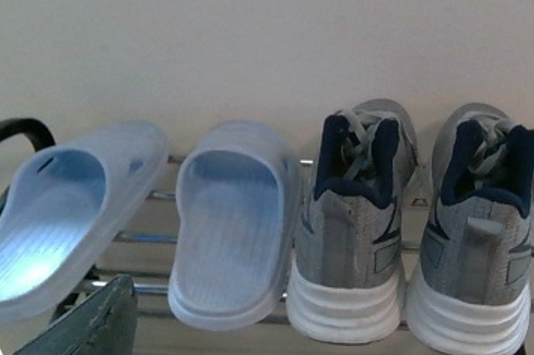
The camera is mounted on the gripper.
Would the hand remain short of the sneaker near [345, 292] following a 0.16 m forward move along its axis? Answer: yes
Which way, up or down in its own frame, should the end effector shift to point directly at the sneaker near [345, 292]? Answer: down
